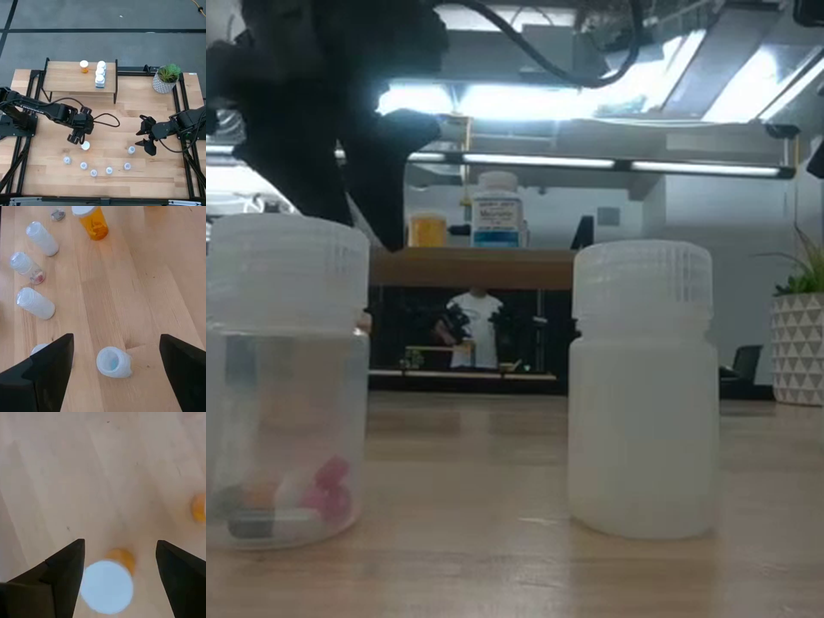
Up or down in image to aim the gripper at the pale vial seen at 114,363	down
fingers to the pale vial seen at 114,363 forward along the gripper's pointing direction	7.1 cm
